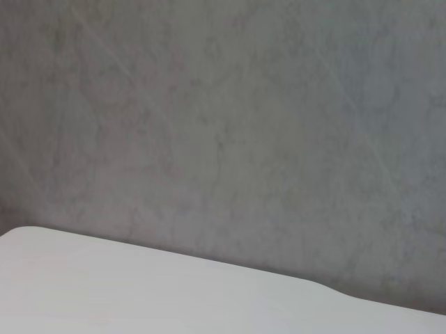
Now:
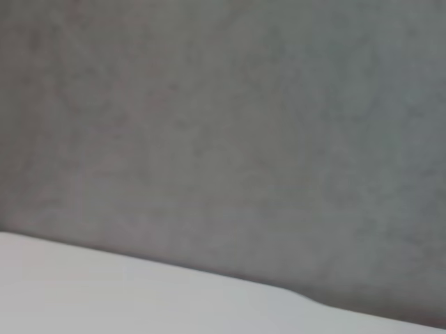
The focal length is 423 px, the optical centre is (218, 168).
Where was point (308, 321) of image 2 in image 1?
[335, 313]
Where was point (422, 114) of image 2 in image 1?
out of view
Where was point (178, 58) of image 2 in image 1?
[198, 52]
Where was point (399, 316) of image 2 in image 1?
[428, 307]
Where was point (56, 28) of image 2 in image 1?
[77, 27]
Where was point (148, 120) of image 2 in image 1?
[170, 115]
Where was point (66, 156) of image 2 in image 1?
[90, 153]
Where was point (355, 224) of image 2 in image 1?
[381, 214]
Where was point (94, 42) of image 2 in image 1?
[115, 39]
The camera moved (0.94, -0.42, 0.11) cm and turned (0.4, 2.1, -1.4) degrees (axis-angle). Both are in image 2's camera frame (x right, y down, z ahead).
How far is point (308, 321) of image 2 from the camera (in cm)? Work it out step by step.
Same point in image 1: (335, 313)
Lens distortion: small
With the camera's turn undone = (335, 313) rotated by (-0.4, -2.1, 1.4) degrees = (315, 318)
Shift in x = 315 − 308 = 7 px, too small to triangulate
Depth ≈ 51.2 cm
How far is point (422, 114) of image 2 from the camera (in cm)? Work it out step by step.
Same point in image 1: out of view, so can't triangulate
Depth ≈ 48.5 cm
